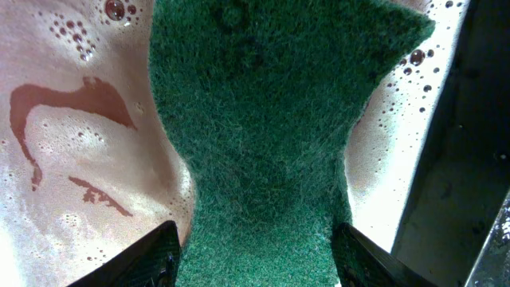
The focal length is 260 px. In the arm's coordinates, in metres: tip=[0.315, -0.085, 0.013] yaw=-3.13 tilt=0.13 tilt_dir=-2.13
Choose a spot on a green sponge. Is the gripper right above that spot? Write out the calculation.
Green sponge: at (263, 136)
Going straight down, the gripper lands at: (253, 235)
Offset right in the image ≈ 0.002 m
Offset up in the image ≈ 0.038 m
Image right, in the arm's axes = (cos(yaw), sin(yaw)) = (cos(-3.13), sin(-3.13)) = (-1.000, -0.012)
Image up, in the arm's axes = (-sin(yaw), cos(yaw)) = (0.012, -1.000)
Move = offset right × image right + offset up × image up = 0.002 × (-1.000, -0.012) + 0.038 × (0.012, -1.000) = (-0.002, -0.038) m
New position = tip + move = (0.315, -0.085) + (-0.002, -0.038) = (0.313, -0.123) m
Distance to move = √((-0.002)² + (-0.038)²) = 0.038 m
Lined up (within 0.02 m)? 0.038 ≥ 0.02, so no
